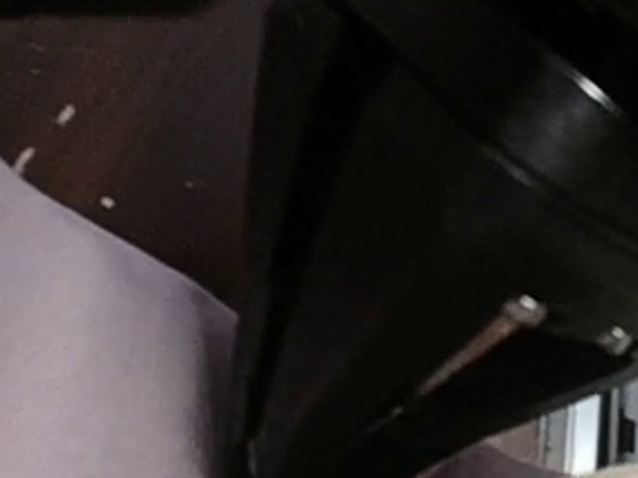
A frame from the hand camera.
depth check: the surface at (305, 476) vs the surface at (476, 476), which is farther

surface at (476, 476)

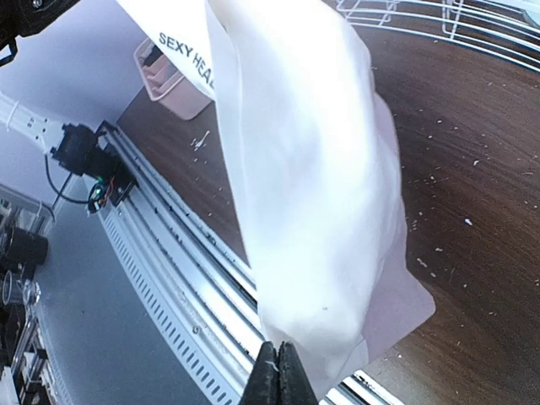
depth check: the surface at (143, 197) vs the surface at (224, 227), which is farther

surface at (143, 197)

